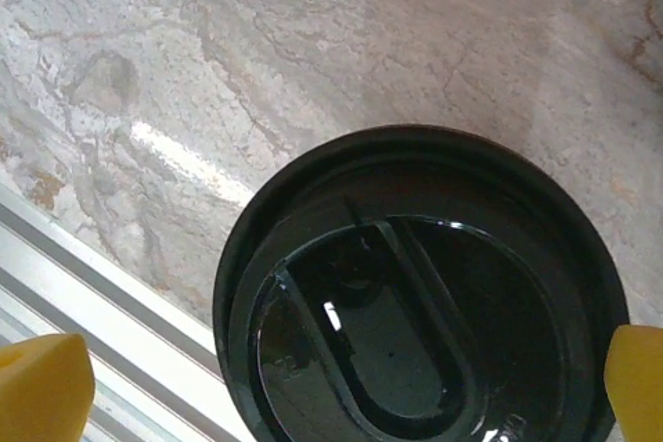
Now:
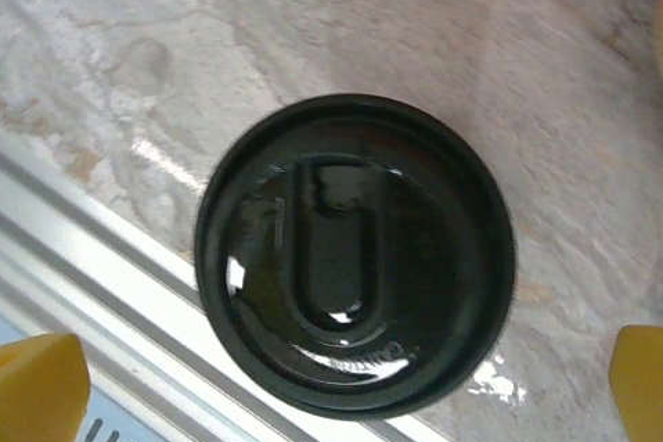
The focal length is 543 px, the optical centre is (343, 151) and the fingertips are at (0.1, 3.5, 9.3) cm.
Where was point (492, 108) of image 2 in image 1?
[493, 135]
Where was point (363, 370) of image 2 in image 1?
out of view
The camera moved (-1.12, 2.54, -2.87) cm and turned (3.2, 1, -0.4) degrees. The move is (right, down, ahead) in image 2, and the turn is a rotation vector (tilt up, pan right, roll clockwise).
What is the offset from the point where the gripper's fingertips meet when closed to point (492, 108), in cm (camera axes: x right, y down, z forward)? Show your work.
In image 1: (493, 135)
Lens distortion: small
Without the rotation = (493, 135) rotated by (-3.2, -1, 0.4) degrees = (483, 166)
Shift in y = 166 - 108 = 58 px
Pixels from centre = 166 - 151 = 15 px
Depth = (focal length * move down - pixels from centre * move ahead) / shift = (543 * 2.54 - 15 * (-2.87)) / 58 = (1379.22 - (-43.05)) / 58 = 1422.27 / 58 = 24.5 cm
Right of the camera = (x - centre x) * depth / focal length = (492 - 343) * 24.5 / 543 = 6.7 cm
Down from the camera = (y - centre y) * depth / focal length = (108 - 151) * 24.5 / 543 = -1.9 cm
Offset = (right, down, depth) - fingertips = (6.7, -1.9, 24.5) - (0.1, 3.5, 9.3) = (6.6, -5.4, 15.2) cm
Would closing now pinch that exact spot? no
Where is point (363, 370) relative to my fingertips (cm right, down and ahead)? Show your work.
In image 1: out of view, so can't triangulate
Depth by eye: about 13.9 cm
Right of the camera = (x - centre x) * depth / focal length = (363 - 343) * 13.9 / 543 = 0.5 cm
Down from the camera = (y - centre y) * depth / focal length = (370 - 151) * 13.9 / 543 = 5.6 cm
Offset = (right, down, depth) - fingertips = (0.5, 5.6, 13.9) - (0.1, 3.5, 9.3) = (0.4, 2.1, 4.6) cm
Would closing now pinch that exact spot? no
